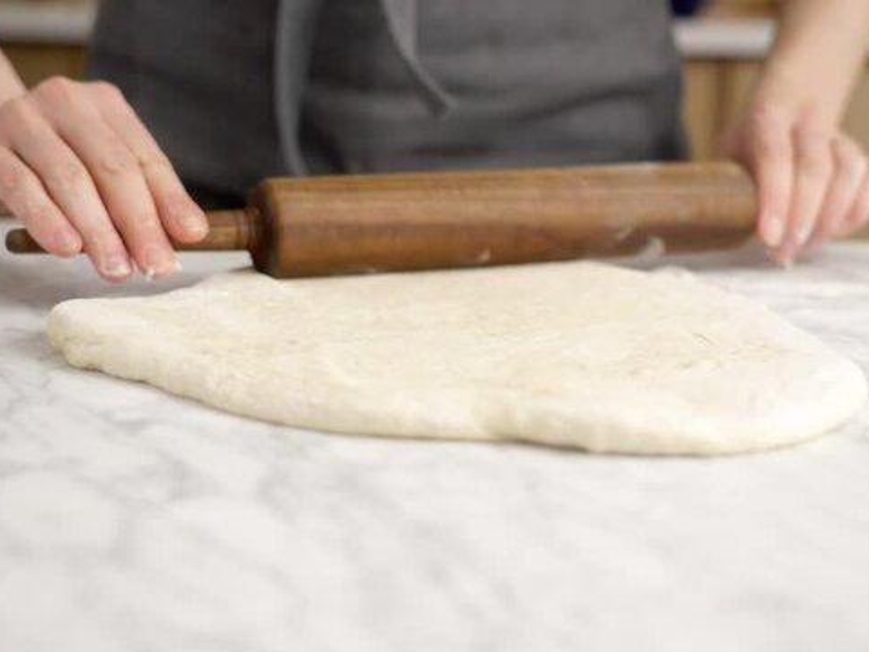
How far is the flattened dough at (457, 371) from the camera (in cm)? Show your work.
Edge pixels: (51, 315), (864, 376)
Actual size ≈ 39.2 cm
Size in pixels = √((864 - 51)² + (376 - 315)²) = 815 px
Focal length ≈ 1530 px
Distance = focal length × actual size / size in pixels = 1530 × 39.2 / 815 = 73.6 cm
